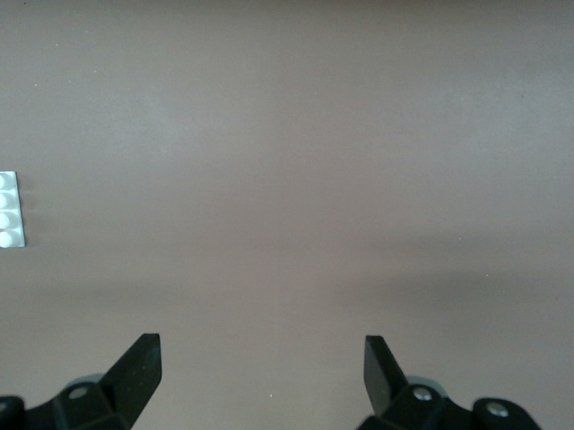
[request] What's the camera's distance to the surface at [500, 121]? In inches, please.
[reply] Roughly 21.1 inches
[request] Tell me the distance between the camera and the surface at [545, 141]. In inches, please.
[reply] Roughly 21.2 inches
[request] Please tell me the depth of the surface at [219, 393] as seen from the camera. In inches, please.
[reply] Roughly 24.1 inches
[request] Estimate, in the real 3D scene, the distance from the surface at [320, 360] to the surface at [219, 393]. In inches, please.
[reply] Roughly 7.5 inches
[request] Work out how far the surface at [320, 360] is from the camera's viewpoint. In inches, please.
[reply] Roughly 23.6 inches
